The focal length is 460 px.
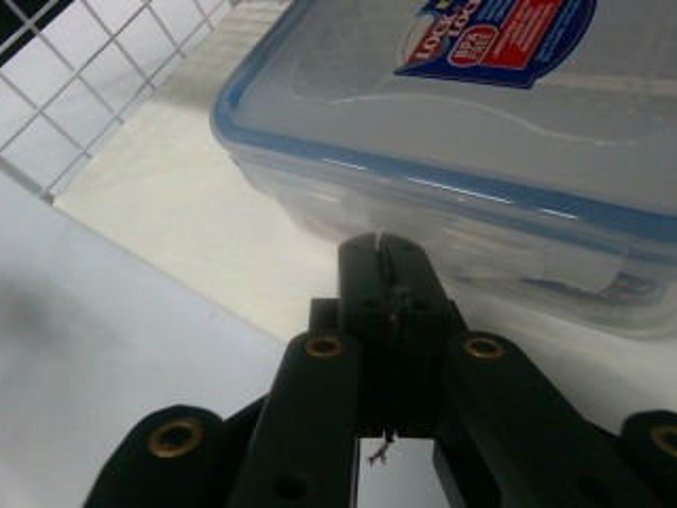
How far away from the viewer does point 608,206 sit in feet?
0.252

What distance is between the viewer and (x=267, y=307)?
0.145 m

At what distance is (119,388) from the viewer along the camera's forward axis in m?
0.164

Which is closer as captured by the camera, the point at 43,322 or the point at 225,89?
the point at 225,89

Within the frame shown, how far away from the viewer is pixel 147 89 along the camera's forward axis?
0.270 metres

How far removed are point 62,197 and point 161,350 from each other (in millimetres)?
102

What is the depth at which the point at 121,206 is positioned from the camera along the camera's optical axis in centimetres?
19.6

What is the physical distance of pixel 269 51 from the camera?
136 millimetres

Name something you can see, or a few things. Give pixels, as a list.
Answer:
- clear plastic box (506,159)

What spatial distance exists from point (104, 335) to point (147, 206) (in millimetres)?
55

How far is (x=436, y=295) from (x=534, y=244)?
0.019 metres

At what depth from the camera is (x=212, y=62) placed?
23.8 cm

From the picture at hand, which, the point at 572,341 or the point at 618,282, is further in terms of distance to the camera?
the point at 572,341

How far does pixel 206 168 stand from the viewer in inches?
7.52

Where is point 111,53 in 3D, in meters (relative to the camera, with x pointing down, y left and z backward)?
(-0.141, 0.161, -0.319)

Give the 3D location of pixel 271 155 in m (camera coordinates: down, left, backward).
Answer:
(-0.025, 0.017, -0.117)

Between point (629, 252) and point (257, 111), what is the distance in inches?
3.67
